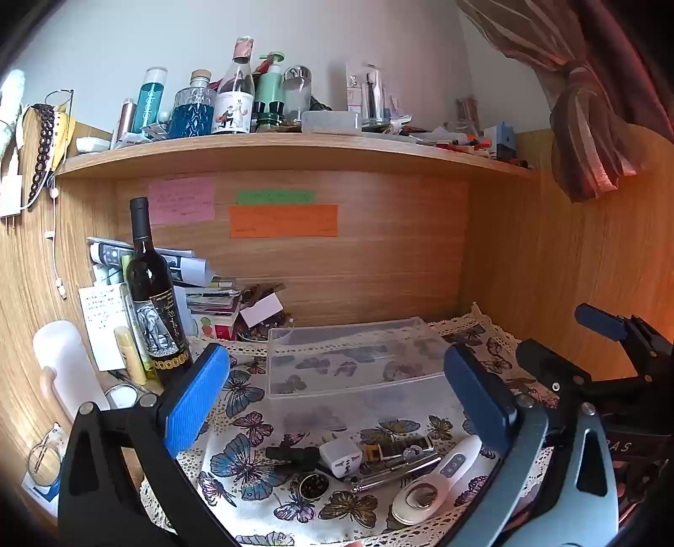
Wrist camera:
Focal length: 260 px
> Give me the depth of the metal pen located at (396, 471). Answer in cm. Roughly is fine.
20 cm
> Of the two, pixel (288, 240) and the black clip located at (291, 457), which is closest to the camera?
the black clip located at (291, 457)
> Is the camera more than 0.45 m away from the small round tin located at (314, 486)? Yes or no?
no
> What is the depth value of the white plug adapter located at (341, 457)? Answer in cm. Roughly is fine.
20 cm
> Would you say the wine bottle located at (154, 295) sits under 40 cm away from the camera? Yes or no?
yes
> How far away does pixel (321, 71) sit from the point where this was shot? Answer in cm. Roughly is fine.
42 cm
